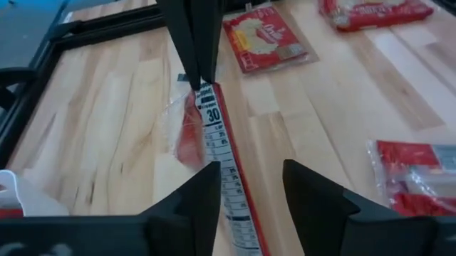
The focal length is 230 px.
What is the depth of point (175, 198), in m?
0.068
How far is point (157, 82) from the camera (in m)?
0.400
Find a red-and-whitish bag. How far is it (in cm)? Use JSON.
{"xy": [353, 15], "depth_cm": 38.7}
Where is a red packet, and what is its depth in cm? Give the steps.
Pixel: (266, 45)
Opposite edges: (233, 48), (289, 28)
Size in pixels = sqrt((289 - 233)**2 + (48 - 28)**2) = 59 px
Physical size ~ 10.7 cm
Distance from the camera = focal length * physical size / size in pixels = 230 * 10.7 / 59 = 41.7 cm
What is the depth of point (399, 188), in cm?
22.4
